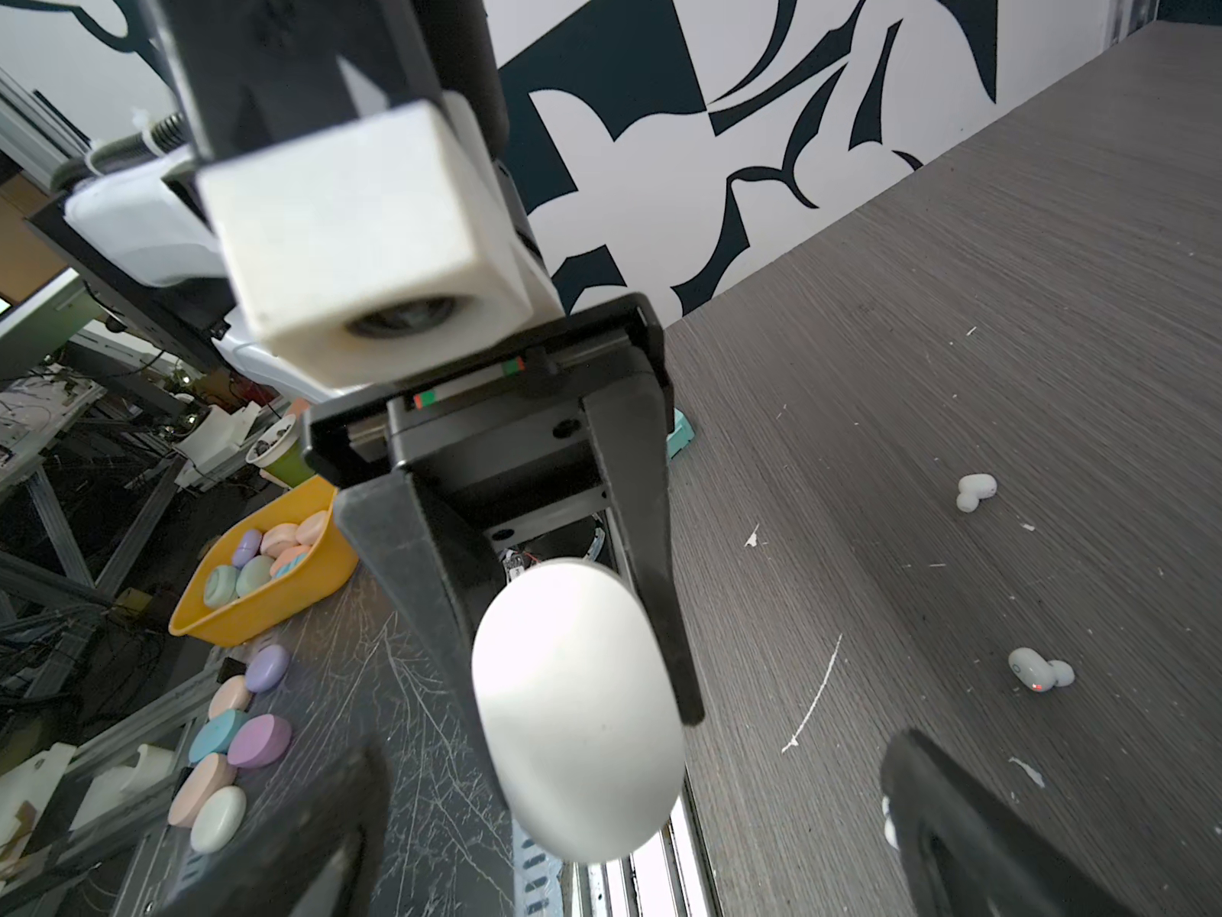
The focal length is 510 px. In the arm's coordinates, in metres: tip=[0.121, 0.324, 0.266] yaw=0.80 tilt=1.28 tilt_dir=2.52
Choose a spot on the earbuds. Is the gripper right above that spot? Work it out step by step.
Earbuds: pixel (975, 491)
Where the gripper would land: (663, 776)
Error right in the picture: about 0.134 m
Error up in the picture: about 0.194 m
Picture right, in the arm's axes = (cos(yaw), sin(yaw)) = (cos(0.80), sin(0.80)) = (0.697, 0.717)
Picture up, in the arm's axes = (-sin(yaw), cos(yaw)) = (-0.717, 0.697)
Move = error right * picture right + error up * picture up = 0.134 * (0.697, 0.717) + 0.194 * (-0.717, 0.697) = (-0.046, 0.231) m
Target = tip + move = (0.121, 0.324) + (-0.046, 0.231) = (0.075, 0.555) m
Distance to move = sqrt((-0.046)^2 + 0.231^2) = 0.236 m
Lined up (within 0.02 m)? 0.236 >= 0.02, so no
